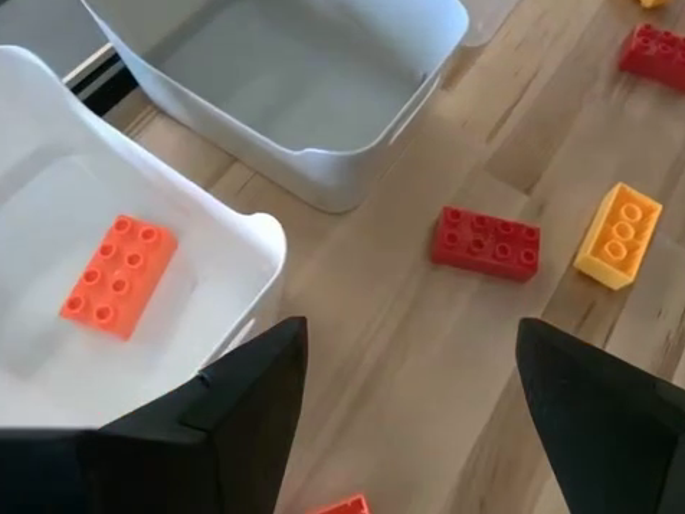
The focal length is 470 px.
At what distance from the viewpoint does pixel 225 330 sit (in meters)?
0.27

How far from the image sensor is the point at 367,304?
28.2cm

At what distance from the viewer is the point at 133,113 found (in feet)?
1.07

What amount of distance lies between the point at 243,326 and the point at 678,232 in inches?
11.67

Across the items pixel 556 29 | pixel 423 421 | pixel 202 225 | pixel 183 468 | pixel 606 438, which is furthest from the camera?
pixel 556 29

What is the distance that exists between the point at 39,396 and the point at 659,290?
373mm

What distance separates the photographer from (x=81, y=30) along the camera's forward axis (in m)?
1.46

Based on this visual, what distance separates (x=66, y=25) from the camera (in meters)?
1.47

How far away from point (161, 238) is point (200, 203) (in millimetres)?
35

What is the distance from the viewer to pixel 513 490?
245mm

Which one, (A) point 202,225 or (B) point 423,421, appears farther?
(A) point 202,225

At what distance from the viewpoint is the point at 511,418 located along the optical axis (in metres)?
0.26

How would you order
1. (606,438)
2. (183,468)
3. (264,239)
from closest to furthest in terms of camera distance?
(183,468) < (606,438) < (264,239)

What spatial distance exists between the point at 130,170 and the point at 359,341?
17.6cm

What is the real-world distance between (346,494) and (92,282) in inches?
6.81

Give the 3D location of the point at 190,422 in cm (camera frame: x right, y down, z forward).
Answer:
(-2.0, 2.1, 6.2)

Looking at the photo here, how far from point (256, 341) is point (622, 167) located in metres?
0.33

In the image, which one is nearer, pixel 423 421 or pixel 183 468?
pixel 183 468

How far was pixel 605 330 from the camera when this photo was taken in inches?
10.98

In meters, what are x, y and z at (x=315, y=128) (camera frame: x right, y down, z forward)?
(-0.018, -0.087, 0.322)

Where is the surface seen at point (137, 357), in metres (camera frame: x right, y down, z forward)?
(-0.113, 0.056, 0.265)

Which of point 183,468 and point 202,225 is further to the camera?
point 202,225

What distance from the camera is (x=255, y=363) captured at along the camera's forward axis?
3.16 inches
